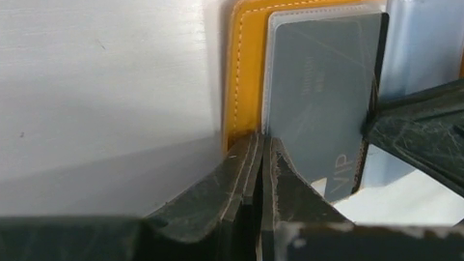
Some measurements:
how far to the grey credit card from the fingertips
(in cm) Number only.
3.9
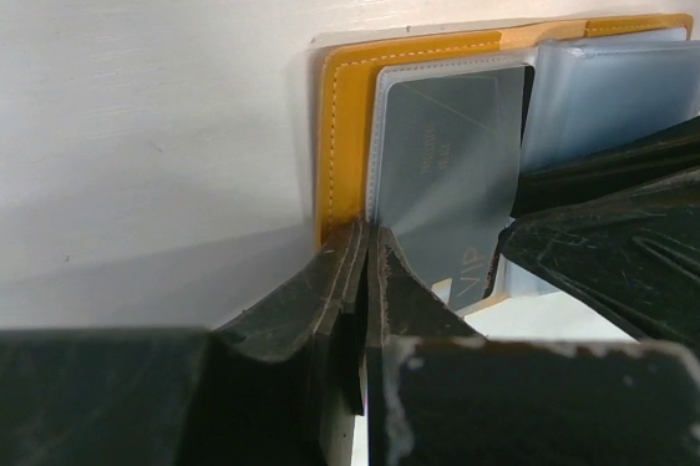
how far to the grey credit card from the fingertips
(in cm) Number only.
3.0
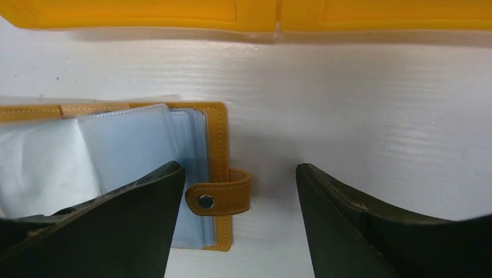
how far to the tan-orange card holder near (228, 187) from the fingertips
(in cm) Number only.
1.4
